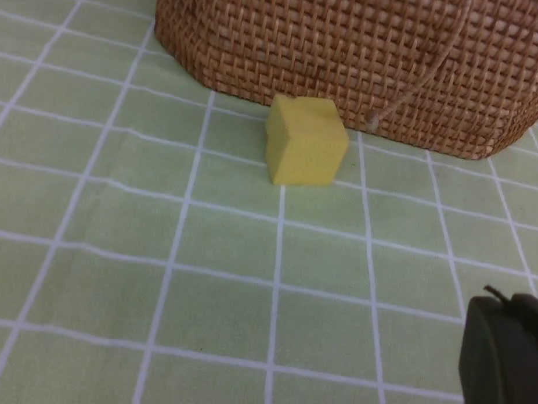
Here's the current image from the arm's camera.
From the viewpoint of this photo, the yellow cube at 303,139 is 26.4 centimetres away.
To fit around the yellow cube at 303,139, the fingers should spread 4.5 centimetres.
